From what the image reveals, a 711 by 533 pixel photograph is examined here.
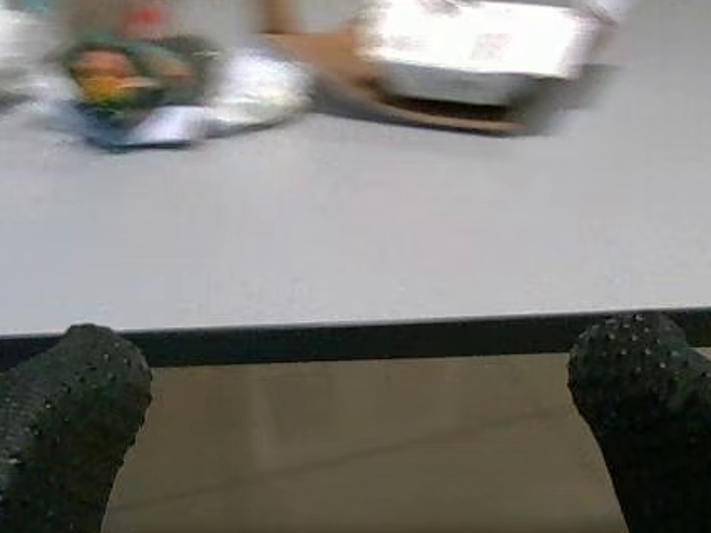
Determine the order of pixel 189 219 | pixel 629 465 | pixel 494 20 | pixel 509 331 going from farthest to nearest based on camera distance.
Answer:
pixel 494 20 → pixel 189 219 → pixel 509 331 → pixel 629 465

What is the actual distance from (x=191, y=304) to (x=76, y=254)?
0.217 feet

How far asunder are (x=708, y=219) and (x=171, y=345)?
20.9 cm

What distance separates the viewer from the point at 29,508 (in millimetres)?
64

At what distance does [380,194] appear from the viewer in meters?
0.303

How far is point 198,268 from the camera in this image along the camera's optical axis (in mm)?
253

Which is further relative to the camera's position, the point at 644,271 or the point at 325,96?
the point at 325,96

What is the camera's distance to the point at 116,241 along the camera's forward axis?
27.3cm

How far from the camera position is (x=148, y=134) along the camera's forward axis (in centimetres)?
35.8

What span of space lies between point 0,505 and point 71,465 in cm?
1.4

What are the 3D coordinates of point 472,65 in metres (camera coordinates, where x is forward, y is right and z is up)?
(0.358, 0.060, 0.103)

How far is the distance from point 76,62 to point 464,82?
20.2cm

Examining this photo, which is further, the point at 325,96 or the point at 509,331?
the point at 325,96

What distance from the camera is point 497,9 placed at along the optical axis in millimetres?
383

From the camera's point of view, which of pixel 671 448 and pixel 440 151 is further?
pixel 440 151

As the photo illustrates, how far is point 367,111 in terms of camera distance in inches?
15.77

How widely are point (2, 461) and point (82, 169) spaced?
0.303m

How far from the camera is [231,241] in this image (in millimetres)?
270

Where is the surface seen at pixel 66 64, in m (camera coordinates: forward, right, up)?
(0.346, -0.150, 0.105)

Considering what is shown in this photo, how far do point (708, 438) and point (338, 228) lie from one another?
0.690 feet

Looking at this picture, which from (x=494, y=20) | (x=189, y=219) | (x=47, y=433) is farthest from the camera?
(x=494, y=20)

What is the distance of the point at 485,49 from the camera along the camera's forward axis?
14.31 inches

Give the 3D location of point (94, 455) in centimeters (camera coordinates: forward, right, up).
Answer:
(8.0, -3.2, -2.3)
